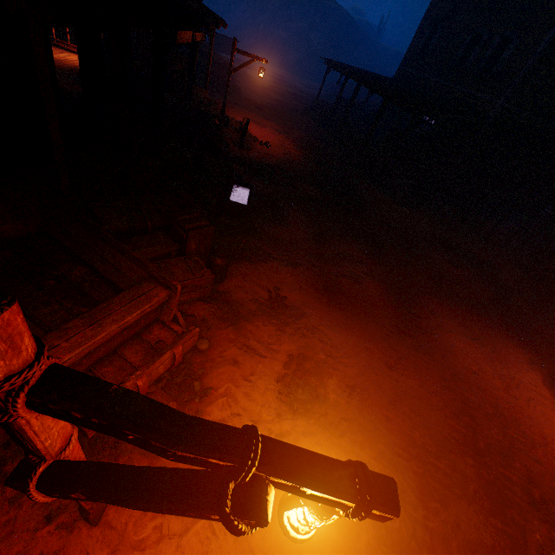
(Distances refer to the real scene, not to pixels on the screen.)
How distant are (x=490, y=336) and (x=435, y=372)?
3.06 metres

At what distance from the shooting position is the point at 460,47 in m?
15.1

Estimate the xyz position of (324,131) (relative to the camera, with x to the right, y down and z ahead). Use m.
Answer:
(3.41, -10.54, 20.02)

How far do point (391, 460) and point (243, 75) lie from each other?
31.5 metres

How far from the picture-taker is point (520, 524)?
4.28 meters

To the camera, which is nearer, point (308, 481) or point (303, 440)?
point (308, 481)

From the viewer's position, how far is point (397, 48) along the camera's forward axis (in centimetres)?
6253

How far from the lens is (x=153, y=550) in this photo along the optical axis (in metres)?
2.88

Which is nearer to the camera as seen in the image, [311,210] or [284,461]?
[284,461]

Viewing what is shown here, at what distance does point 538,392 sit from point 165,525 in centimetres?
837

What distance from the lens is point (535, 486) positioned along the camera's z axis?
4836 mm

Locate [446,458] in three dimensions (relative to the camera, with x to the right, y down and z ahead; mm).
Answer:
(2847, 3052, 4684)

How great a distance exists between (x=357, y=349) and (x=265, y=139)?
12297 mm

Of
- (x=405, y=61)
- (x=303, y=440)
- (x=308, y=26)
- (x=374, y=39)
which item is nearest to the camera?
(x=303, y=440)

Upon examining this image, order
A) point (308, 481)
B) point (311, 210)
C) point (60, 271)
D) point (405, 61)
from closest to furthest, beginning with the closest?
point (308, 481), point (60, 271), point (311, 210), point (405, 61)

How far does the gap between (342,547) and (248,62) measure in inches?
627

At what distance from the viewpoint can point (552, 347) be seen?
8.41m

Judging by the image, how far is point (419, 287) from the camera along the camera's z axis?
847 cm

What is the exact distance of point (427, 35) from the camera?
17406 mm

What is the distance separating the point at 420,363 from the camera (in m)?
6.10

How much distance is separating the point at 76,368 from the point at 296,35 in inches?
2330

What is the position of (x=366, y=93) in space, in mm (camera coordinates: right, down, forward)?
(11341, -23512, 35406)

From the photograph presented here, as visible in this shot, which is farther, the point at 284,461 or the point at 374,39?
the point at 374,39
